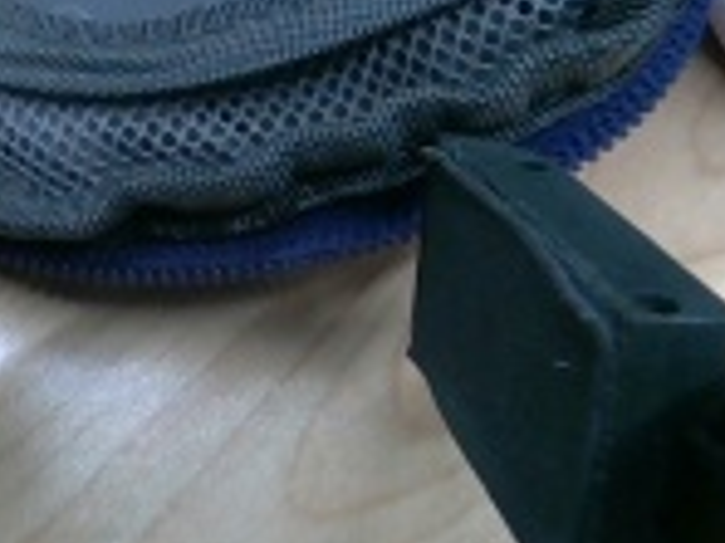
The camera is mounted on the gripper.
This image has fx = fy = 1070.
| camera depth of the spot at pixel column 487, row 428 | 8.9 centimeters |
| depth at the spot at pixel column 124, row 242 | 11.1 centimeters |
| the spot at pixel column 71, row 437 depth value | 11.1 centimeters |
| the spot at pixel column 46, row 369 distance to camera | 11.4 centimeters |
